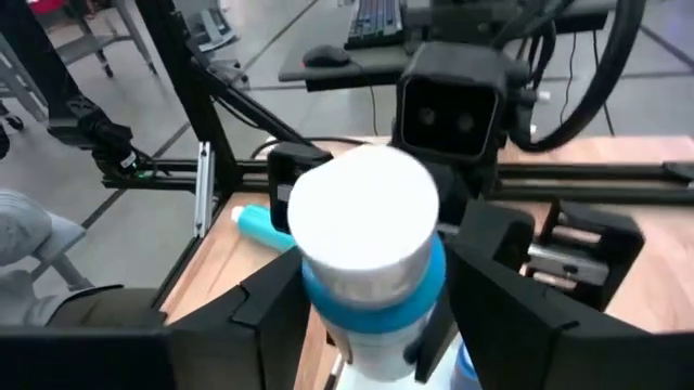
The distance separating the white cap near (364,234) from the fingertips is 46 mm.
